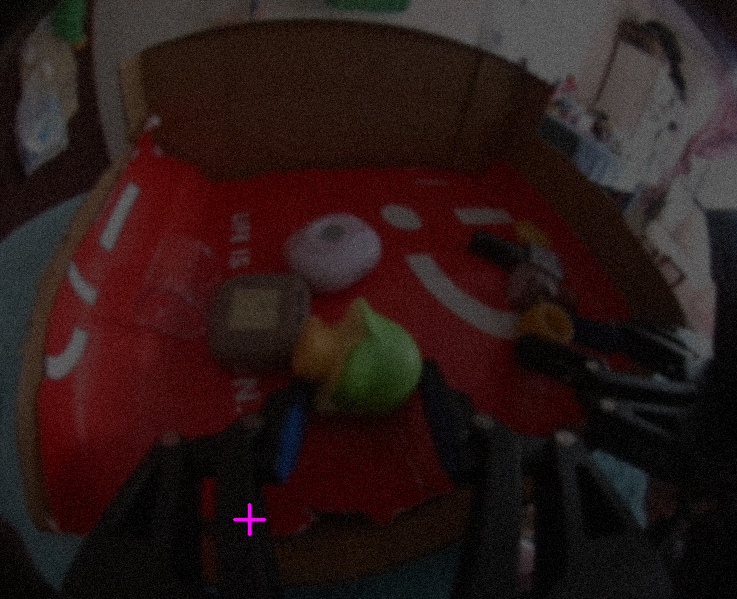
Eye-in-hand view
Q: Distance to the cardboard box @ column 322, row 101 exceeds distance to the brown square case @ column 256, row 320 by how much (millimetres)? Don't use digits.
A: Seventy millimetres.
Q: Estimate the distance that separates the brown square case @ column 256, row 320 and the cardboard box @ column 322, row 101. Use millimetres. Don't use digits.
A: One hundred eighty millimetres.
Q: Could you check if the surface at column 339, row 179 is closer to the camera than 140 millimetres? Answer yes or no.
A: No.
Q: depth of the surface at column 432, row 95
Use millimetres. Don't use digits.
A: Two hundred two millimetres.
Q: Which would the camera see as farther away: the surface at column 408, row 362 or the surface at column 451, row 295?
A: The surface at column 451, row 295.
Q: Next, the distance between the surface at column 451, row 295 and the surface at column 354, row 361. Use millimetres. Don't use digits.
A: One hundred millimetres.
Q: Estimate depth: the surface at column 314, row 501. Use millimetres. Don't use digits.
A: Eighty-three millimetres.
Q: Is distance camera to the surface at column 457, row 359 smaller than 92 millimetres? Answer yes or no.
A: No.
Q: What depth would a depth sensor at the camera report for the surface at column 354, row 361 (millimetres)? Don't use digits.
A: Eighty-eight millimetres.
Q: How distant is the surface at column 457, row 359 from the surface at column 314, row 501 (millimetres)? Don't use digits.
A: Ninety-nine millimetres.
